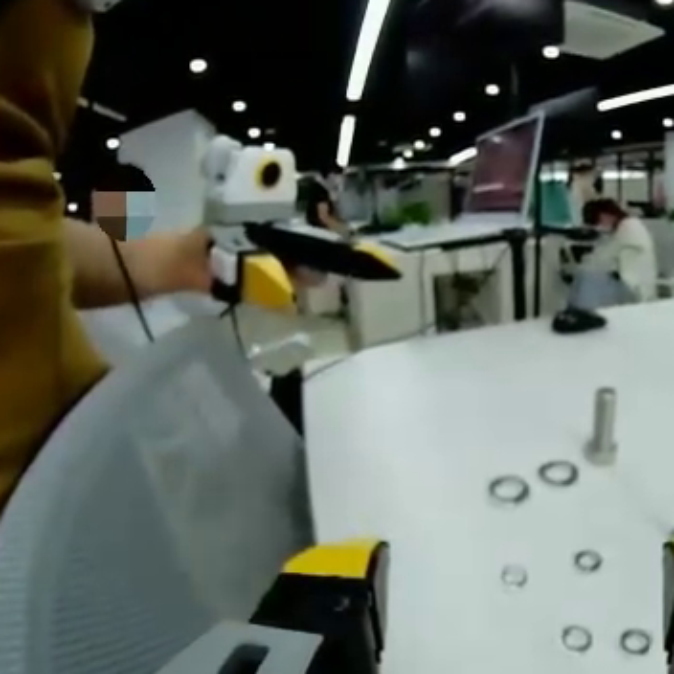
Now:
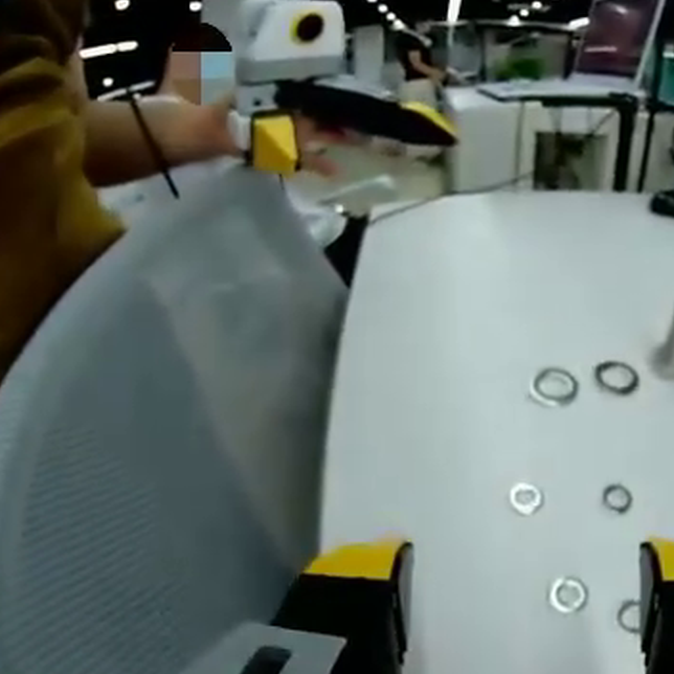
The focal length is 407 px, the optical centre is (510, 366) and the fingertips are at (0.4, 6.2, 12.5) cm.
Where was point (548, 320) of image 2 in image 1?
[487, 439]
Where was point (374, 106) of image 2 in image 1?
[328, 248]
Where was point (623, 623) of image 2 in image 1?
[627, 648]
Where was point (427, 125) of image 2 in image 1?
[376, 264]
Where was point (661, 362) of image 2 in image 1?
[593, 452]
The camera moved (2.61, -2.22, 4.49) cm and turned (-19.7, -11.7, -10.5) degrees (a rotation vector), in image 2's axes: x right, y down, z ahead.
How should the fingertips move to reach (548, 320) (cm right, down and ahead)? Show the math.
Match in image 1: (487, 439)
Lens distortion: small
Corrected for the turn = (487, 439) rotated by (19.7, 11.7, 10.5) degrees = (571, 300)
Shift in x = 571 - 548 = 23 px
Pixels from centre = 571 - 510 = 61 px
Depth = (focal length * move right - pixels from centre * move ahead) / shift = (407 * 2.61 - 61 * 4.49) / 23 = (1062.27 - 273.89) / 23 = 788.38 / 23 = 34.3 cm
Right of the camera = (x - centre x) * depth / focal length = (548 - 510) * 34.3 / 407 = 3.2 cm
Down from the camera = (y - centre y) * depth / focal length = (320 - 366) * 34.3 / 407 = -3.9 cm
Offset = (right, down, depth) - fingertips = (3.2, -3.9, 34.3) - (0.4, 6.2, 12.5) = (2.8, -10.1, 21.8) cm
Between the fingers? no
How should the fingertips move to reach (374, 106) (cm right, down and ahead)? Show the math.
Match in image 1: (328, 248)
Lens distortion: too large to triangulate
Depth by eye ~ 21.9 cm
Right of the camera ~ -9.0 cm
Down from the camera ~ -17.3 cm
Offset = (right, down, depth) - fingertips = (-9.0, -17.3, 21.9) - (0.4, 6.2, 12.5) = (-9.4, -23.5, 9.4) cm
Between the fingers? no
